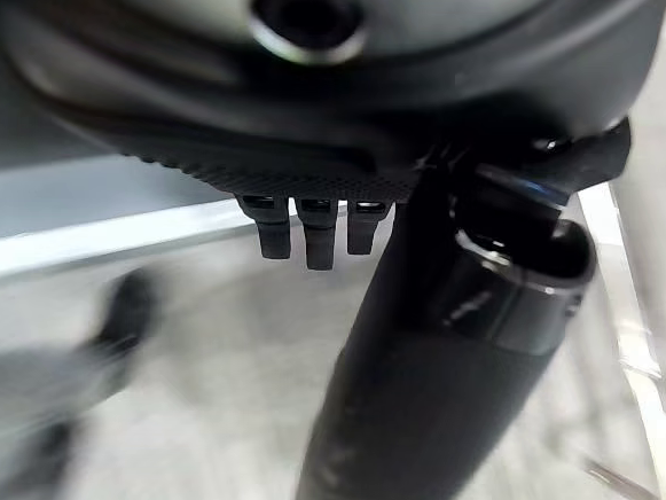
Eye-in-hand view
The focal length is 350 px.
The image puts the surface at [185, 468] at a depth of fifty-eight centimetres.
The depth of the surface at [451, 415] is seven centimetres.
The distance from the camera to the surface at [218, 267] comes out to fifty-nine centimetres.
The surface at [439, 437] lies at roughly seven centimetres from the camera.
Measured from the camera, the surface at [218, 453] is fifty-nine centimetres away.
Along the camera's viewing axis, the surface at [383, 499] is eight centimetres out.
